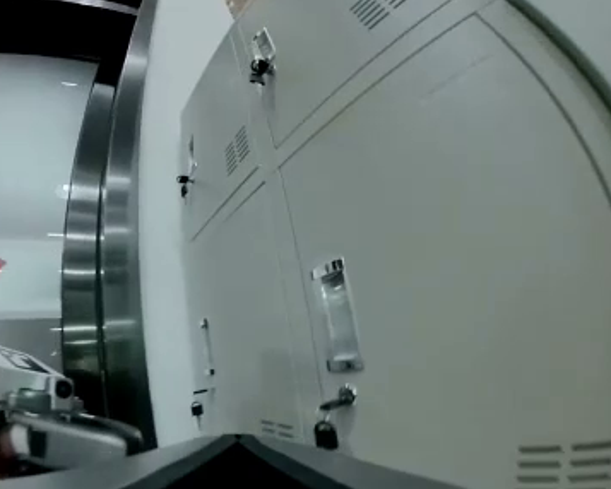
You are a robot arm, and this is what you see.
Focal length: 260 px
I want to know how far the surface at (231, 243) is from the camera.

Around 0.400 meters.

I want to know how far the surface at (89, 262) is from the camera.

Around 0.552 meters.

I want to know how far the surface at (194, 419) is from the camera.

Around 0.409 meters.

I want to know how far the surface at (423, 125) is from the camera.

Around 0.213 meters.

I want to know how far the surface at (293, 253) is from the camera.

Around 0.300 meters.

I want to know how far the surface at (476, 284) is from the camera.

Around 0.169 meters.

